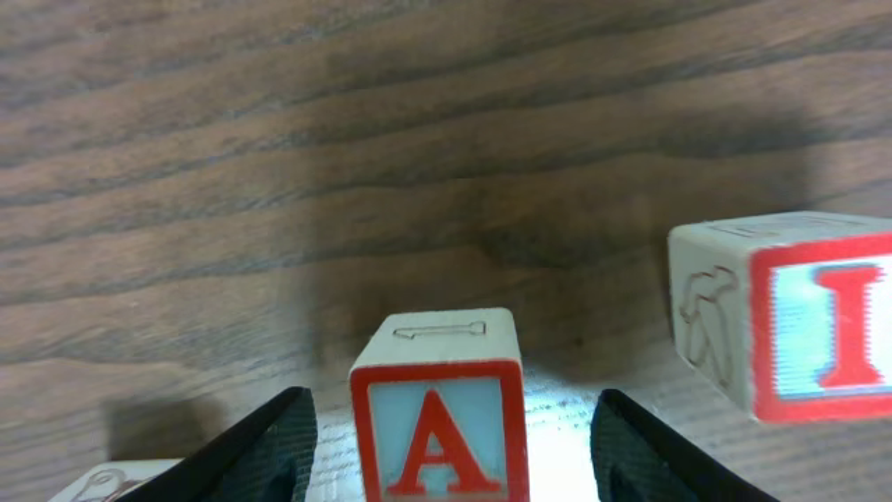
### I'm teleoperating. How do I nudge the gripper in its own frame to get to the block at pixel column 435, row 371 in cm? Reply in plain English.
You'd move 0.1 centimeters left, 2.1 centimeters up and 1.2 centimeters back.

